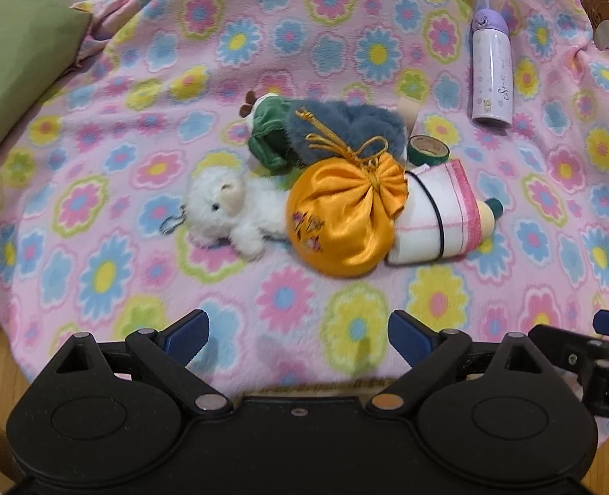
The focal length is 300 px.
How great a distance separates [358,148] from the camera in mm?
219

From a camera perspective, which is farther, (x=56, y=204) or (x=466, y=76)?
(x=466, y=76)

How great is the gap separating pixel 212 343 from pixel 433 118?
0.378 m

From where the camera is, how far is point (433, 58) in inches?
13.11

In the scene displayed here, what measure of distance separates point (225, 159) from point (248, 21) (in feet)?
0.702

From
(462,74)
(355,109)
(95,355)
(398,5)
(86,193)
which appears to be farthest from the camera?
(462,74)

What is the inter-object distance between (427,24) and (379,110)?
23.0cm

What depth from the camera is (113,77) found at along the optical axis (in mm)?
327

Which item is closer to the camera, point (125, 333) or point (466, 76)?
point (125, 333)

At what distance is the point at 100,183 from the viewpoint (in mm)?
266

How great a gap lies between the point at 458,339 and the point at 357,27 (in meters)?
0.395

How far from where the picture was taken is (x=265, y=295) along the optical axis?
20.8cm

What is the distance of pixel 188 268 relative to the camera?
8.71 inches

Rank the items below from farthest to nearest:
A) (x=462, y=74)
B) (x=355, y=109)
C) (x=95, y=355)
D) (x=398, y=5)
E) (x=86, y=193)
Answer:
(x=462, y=74), (x=398, y=5), (x=86, y=193), (x=355, y=109), (x=95, y=355)

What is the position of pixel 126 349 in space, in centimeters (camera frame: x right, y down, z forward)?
(-5.9, 3.4, 8.3)

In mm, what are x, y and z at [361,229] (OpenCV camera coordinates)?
(36, -12, 185)

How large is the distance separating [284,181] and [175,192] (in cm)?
10.7

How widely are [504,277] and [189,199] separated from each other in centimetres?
26.9

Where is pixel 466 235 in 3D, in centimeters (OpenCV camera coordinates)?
(12.2, -0.8, 20.3)

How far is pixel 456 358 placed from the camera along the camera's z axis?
0.246 ft

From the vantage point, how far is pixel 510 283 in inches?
8.42

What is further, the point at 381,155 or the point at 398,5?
the point at 398,5

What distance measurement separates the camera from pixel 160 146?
31.4 cm
